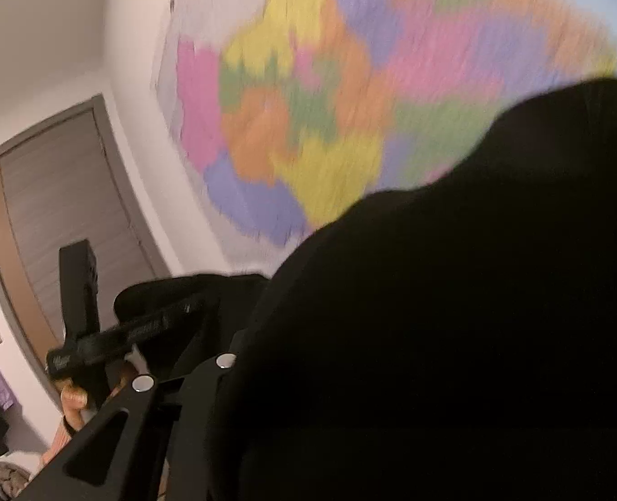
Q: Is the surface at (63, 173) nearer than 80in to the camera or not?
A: Yes
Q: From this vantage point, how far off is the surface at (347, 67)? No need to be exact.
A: 20cm
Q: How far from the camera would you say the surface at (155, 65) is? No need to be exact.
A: 50cm
